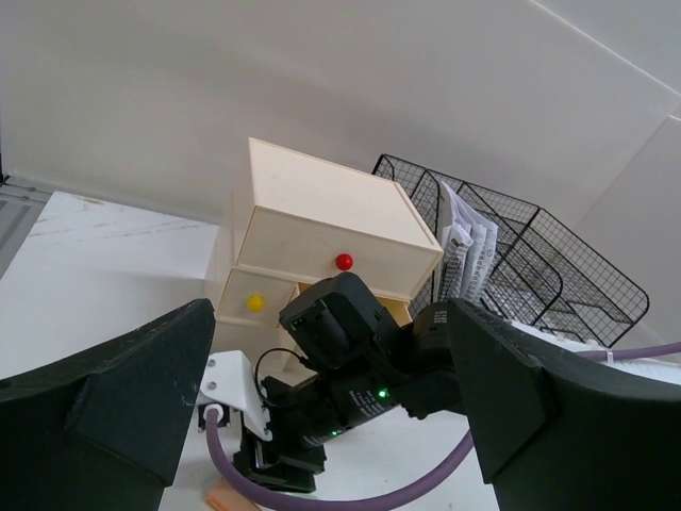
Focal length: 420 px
Pixel <194, 139> is how far from the camera?
(A) 1.618 metres (B) 1.059 metres (C) 0.694 metres (D) 0.454 metres
C
How far is pixel <205, 324> from me, looking through this camera?
(A) 0.141 metres (B) 0.207 metres
A
How far does pixel <331, 382> lie from the point of view of this shot?
(A) 0.338 metres (B) 0.600 metres (C) 0.191 metres (D) 0.108 metres
A
